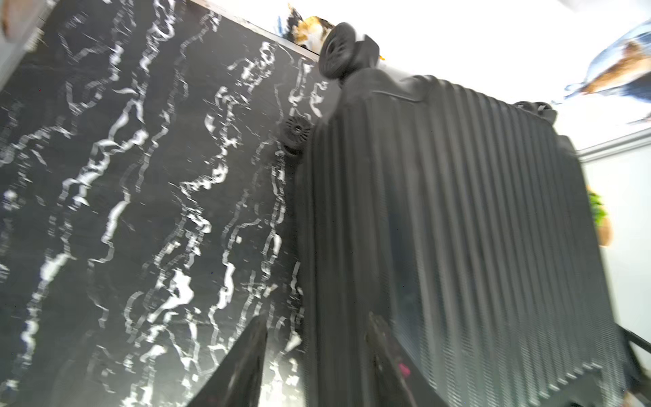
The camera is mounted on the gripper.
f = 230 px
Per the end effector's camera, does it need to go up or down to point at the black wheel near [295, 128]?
Up, in the image.
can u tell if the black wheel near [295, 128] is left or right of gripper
I'd say left.
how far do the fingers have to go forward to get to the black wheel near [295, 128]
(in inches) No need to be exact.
Around 13 in to go.
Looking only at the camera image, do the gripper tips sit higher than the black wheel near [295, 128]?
No.
